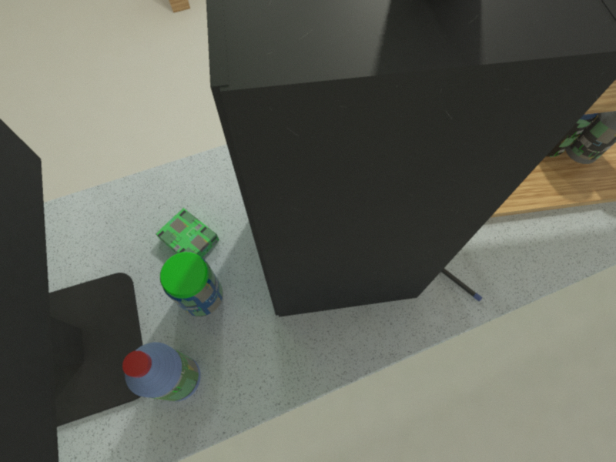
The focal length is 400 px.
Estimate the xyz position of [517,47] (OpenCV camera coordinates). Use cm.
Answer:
(12.1, -10.6, 23.1)

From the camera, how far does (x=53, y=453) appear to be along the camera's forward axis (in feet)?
1.585

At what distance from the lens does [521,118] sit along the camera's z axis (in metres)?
0.274

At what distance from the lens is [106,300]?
685 millimetres

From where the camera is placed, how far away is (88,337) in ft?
2.161

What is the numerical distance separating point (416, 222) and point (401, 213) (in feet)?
0.109

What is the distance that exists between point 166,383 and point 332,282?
25.2 centimetres

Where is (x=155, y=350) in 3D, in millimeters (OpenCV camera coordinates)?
(-198, 155, 516)

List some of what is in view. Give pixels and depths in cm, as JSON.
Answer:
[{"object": "bottle", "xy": [161, 373], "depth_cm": 50.5}, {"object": "pencil", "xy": [462, 285], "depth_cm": 70.1}, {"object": "monitor", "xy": [44, 336], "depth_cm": 53.6}, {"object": "box", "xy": [187, 234], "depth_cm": 72.0}]

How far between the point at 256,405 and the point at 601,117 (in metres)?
0.782

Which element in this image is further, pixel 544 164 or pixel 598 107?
pixel 544 164

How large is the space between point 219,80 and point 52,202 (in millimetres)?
720

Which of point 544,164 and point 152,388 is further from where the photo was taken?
point 544,164

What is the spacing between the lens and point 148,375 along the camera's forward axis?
0.493 metres

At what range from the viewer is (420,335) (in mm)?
673

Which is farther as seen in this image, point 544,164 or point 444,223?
point 544,164

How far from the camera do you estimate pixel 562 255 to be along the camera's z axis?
0.737 metres

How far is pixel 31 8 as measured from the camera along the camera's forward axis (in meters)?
2.230
